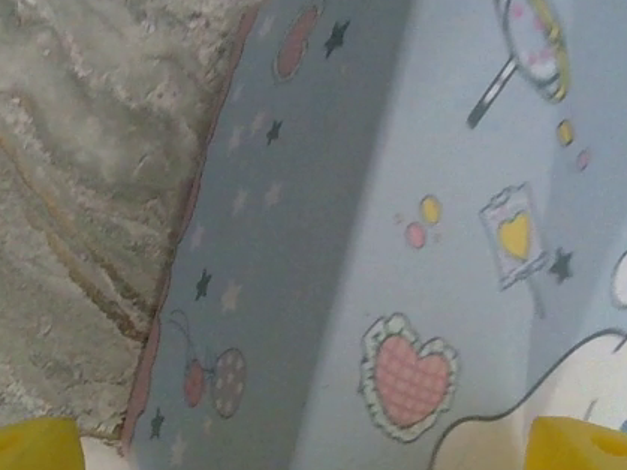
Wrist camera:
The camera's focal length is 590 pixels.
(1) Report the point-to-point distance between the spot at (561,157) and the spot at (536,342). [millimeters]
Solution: around 29mm
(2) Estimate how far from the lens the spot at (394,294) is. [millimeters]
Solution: around 77mm
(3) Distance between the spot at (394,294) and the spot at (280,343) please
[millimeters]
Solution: around 18mm
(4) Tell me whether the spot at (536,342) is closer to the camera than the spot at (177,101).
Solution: yes
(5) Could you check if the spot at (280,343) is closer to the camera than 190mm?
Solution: yes
